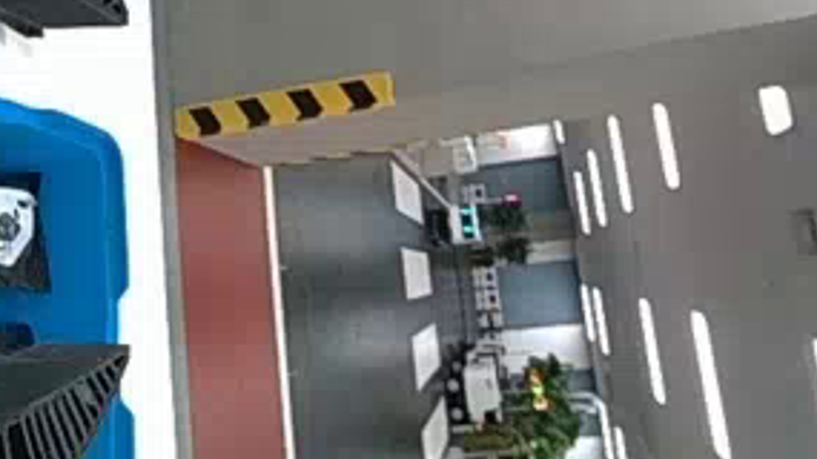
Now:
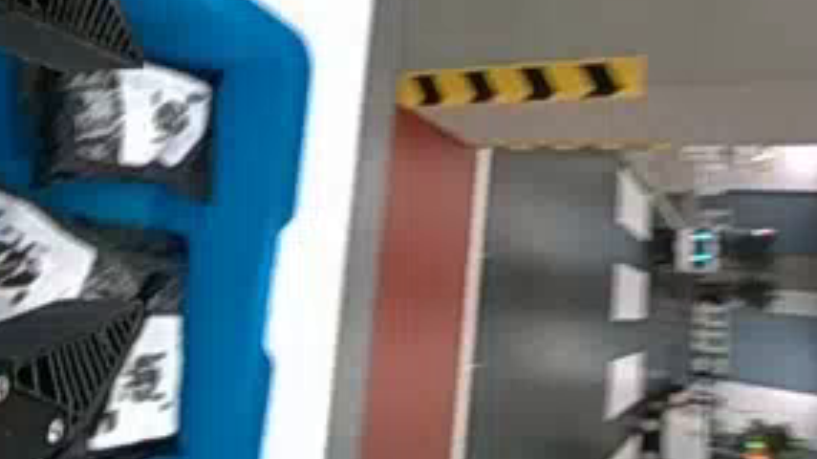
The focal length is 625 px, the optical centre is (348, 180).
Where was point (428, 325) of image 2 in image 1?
[242, 345]
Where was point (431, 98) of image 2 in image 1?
[211, 129]
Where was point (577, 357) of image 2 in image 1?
[382, 341]
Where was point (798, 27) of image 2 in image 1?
[500, 37]
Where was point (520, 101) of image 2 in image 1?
[293, 122]
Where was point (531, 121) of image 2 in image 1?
[305, 138]
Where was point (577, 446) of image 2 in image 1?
[397, 422]
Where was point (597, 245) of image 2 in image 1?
[383, 235]
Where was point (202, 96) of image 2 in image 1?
[27, 201]
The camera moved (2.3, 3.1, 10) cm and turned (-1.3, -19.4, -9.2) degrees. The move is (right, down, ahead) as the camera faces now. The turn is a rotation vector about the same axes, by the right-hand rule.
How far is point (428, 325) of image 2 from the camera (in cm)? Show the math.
Same point in image 1: (242, 345)
Lens distortion: small
Corrected for the turn = (242, 345) rotated by (1.3, 19.4, 9.2) degrees = (431, 327)
Disparity in x = 431 − 428 = 3 px, too small to triangulate
Estimated depth ≈ 264.5 cm
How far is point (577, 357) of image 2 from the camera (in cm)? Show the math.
Same point in image 1: (382, 341)
Lens distortion: small
Corrected for the turn = (382, 341) rotated by (1.3, 19.4, 9.2) degrees = (577, 358)
Disparity in y = 358 − 357 = 1 px, too small to triangulate
Estimated depth ≈ 466.9 cm
